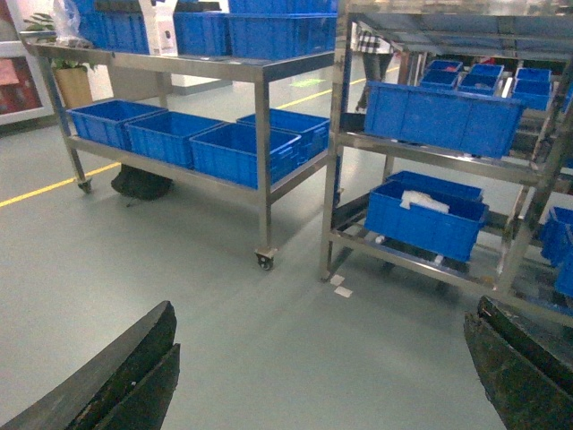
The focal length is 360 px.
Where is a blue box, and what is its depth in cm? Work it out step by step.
Pixel: (448, 235)
Edge pixels: (369, 205), (477, 233)
Apparent span = √((477 − 369)² + (233 − 205)²) = 112 px
True span ≈ 40.8 cm
Depth = focal length × true span / apparent span = 360 × 40.8 / 112 = 131.1 cm
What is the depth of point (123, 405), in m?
0.075
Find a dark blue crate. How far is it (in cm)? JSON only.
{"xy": [100, 123], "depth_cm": 196.3}
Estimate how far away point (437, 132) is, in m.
1.155
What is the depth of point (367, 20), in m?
1.188
